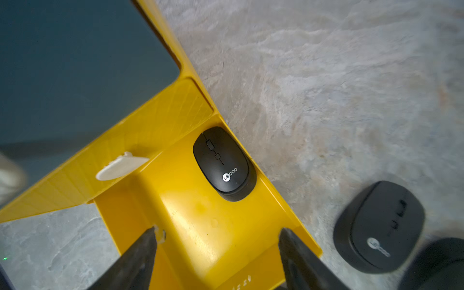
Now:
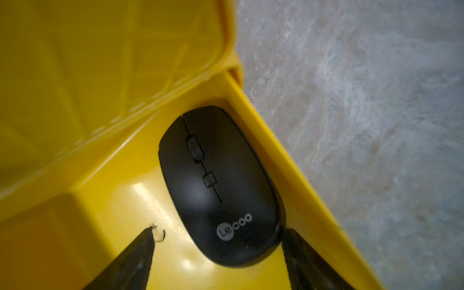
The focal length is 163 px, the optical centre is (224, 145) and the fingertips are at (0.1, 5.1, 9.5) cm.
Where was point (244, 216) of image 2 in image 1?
[233, 169]
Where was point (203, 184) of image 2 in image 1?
[215, 159]
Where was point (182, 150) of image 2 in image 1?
[204, 147]
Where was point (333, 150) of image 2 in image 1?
[274, 132]
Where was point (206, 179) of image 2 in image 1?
[216, 156]
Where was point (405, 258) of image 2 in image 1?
[320, 177]
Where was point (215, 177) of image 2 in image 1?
[220, 155]
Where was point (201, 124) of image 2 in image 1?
[212, 134]
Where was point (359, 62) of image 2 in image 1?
[278, 90]
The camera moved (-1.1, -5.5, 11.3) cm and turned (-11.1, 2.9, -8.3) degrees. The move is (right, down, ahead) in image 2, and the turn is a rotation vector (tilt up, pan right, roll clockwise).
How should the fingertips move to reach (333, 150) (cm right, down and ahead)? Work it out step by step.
In image 1: (274, 132)
Lens distortion: small
Corrected for the turn = (274, 132) rotated by (11.1, -2.9, 8.3) degrees = (270, 107)
Parallax in x = 270 - 333 = -63 px
Pixels from centre = 270 - 224 = 46 px
Depth = (focal length × move right - pixels from centre × move ahead) / parallax = (163 × (-1.1) - 46 × 11.3) / (-63) = (-179.3 - 519.8) / (-63) = -699.1 / (-63) = 11.1 cm
Right of the camera = (x - centre x) × depth / focal length = (333 - 224) × 11.1 / 163 = 7.4 cm
Down from the camera = (y - centre y) × depth / focal length = (150 - 145) × 11.1 / 163 = 0.3 cm
From the fingertips = (right, down, depth) - fingertips = (7.4, 0.3, 11.1) - (0.1, 5.1, 9.5) = (7.3, -4.8, 1.6) cm
Between the fingers? no
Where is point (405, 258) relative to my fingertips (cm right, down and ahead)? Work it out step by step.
In image 1: (320, 177)
Lens distortion: small
Corrected for the turn = (320, 177) rotated by (11.1, -2.9, 8.3) degrees = (304, 157)
Parallax in x = 304 - 405 = -101 px
Pixels from centre = 304 - 224 = 80 px
Depth = (focal length × move right - pixels from centre × move ahead) / parallax = (163 × (-1.1) - 80 × 11.3) / (-101) = (-179.3 - 904) / (-101) = -1083.3 / (-101) = 10.7 cm
Right of the camera ≈ 12.0 cm
Down from the camera ≈ 7.0 cm
From the fingertips = (right, down, depth) - fingertips = (12.0, 7.0, 10.7) - (0.1, 5.1, 9.5) = (11.9, 1.9, 1.2) cm
Between the fingers? no
